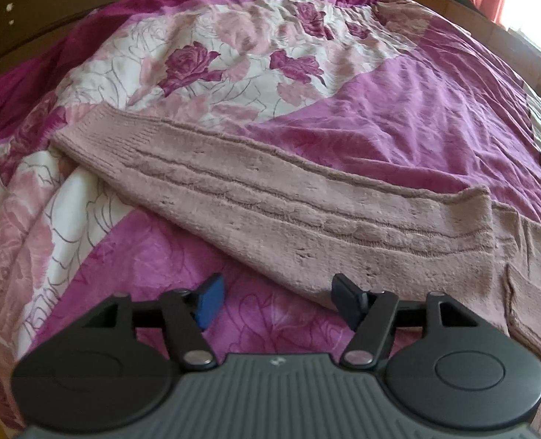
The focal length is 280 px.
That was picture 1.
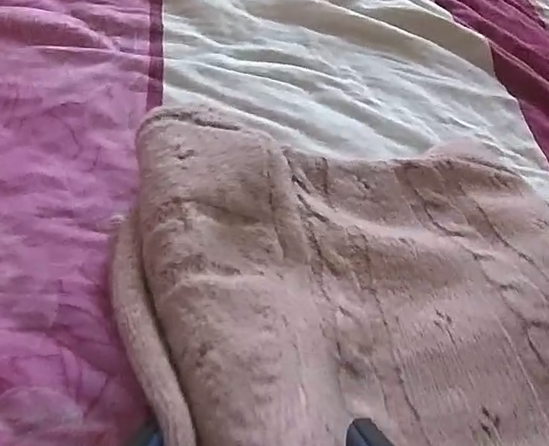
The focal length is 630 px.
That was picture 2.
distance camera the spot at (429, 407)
7.4 inches
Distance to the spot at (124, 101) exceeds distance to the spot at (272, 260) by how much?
4.9 inches
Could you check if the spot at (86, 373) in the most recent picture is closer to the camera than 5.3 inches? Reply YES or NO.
NO
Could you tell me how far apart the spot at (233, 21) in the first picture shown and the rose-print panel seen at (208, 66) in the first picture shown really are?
5.1 inches
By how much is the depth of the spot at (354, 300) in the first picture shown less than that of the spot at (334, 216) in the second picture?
5.8 inches
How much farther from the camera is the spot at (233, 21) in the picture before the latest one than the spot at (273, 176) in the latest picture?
4.1 inches
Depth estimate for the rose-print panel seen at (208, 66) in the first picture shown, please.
11.5 inches
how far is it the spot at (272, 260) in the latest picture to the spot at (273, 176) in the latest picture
1.4 inches
